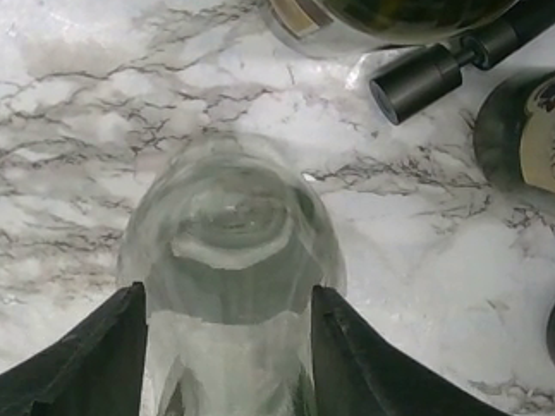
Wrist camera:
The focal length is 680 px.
From where this photo was taken, how far away is the spot at 158,55? Use centimeters. Number only. 35
Find the distance between the spot at 11,153 and the camera. Use centimeters. Number only. 36
How far off is the spot at 227,133 from whoever took this picture? Use centimeters. Number only. 37
Judge whether the spot at 90,241 lies more than 70 cm away from the camera. Reply YES or NO. NO
Depth of the spot at 67,76 from the viewer? Use centimeters. Number only. 35
